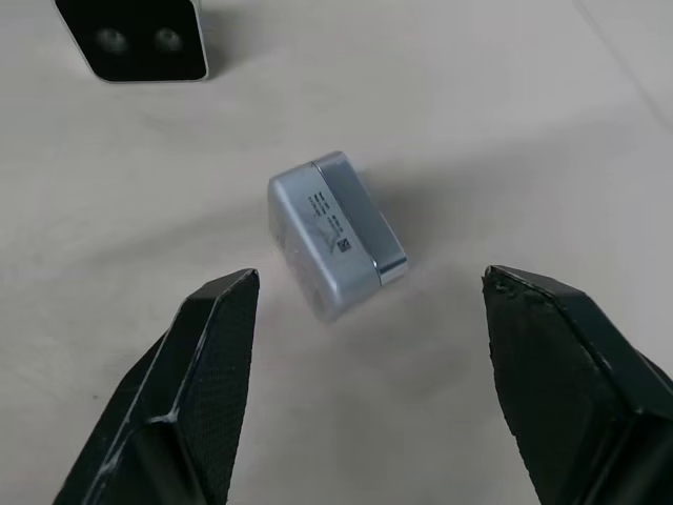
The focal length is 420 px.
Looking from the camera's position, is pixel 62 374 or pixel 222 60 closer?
pixel 62 374

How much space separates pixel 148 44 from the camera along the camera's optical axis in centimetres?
13.8

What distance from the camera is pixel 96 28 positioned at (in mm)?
132

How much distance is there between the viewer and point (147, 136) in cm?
15.0

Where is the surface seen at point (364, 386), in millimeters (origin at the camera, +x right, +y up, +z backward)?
(9, -37, -114)

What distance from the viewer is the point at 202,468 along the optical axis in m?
0.063

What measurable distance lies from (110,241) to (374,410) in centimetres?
9.9

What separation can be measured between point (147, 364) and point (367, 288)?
65 mm

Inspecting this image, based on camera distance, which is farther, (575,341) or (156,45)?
(156,45)

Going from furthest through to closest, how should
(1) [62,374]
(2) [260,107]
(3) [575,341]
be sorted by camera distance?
1. (2) [260,107]
2. (1) [62,374]
3. (3) [575,341]

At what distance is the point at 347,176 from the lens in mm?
125

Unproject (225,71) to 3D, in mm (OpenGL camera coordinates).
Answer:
(-42, 71, -164)

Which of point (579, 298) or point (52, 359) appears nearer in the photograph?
point (579, 298)

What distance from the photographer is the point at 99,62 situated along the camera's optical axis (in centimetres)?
14.2

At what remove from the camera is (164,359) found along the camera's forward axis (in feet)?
0.208

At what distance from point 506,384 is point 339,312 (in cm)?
5.0

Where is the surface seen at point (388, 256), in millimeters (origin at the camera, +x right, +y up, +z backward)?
(16, -1, -117)

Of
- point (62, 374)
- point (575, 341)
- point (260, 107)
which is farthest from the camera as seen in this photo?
point (260, 107)

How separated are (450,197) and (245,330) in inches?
3.83

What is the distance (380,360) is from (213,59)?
132 millimetres

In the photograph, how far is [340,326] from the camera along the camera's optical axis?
0.412 ft

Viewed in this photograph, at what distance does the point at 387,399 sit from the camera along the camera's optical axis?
0.112m
